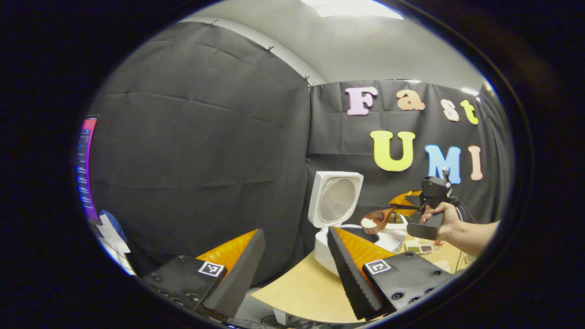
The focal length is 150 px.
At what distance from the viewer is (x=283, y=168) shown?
3.378 feet

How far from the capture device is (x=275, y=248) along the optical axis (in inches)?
36.43

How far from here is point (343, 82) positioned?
120.6 centimetres

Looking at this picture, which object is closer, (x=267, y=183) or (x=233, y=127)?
(x=233, y=127)

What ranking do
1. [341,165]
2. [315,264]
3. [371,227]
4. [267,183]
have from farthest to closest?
[341,165] > [267,183] > [315,264] > [371,227]

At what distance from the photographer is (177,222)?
0.429m

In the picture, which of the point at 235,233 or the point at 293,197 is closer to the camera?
the point at 235,233

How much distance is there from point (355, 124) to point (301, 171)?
0.632 m

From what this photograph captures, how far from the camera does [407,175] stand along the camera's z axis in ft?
2.647

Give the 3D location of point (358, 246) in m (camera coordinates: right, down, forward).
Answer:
(0.055, 0.079, 0.100)

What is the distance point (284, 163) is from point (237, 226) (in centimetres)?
57.8

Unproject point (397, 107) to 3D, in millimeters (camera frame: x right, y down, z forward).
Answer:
(858, -558, 890)

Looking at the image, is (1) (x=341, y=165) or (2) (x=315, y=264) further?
(1) (x=341, y=165)

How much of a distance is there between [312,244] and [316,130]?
112.5cm

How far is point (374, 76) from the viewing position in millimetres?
2335

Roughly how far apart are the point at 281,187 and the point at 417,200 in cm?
84.1

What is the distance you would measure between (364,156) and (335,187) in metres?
0.635

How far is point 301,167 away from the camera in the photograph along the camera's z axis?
1.208 m

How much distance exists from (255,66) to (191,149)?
2.380 feet

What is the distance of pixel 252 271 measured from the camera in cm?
9.2

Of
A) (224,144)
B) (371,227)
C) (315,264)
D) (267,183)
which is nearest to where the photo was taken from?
(371,227)

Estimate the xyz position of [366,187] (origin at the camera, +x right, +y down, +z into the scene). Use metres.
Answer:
(0.525, 0.171, 0.956)

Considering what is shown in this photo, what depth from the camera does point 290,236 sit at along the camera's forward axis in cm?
105.0
